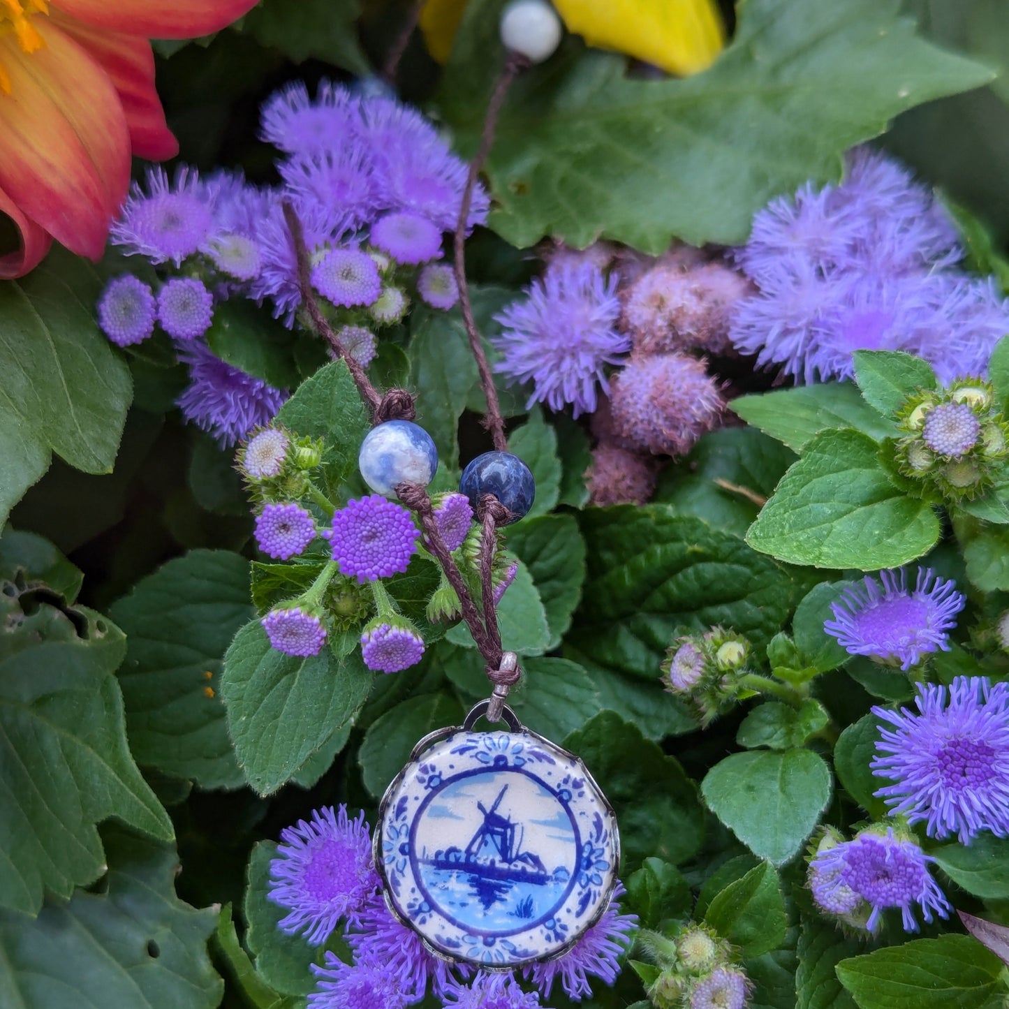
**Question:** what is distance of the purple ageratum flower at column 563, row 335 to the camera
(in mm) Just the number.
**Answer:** 184

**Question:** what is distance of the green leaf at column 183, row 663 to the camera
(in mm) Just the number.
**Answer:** 179

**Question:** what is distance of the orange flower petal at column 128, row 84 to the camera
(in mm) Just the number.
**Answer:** 165

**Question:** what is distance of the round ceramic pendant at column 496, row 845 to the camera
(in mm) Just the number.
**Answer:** 150

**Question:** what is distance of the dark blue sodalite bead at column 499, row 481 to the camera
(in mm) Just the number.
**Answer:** 152

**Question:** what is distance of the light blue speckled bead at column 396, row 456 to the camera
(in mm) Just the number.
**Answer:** 145

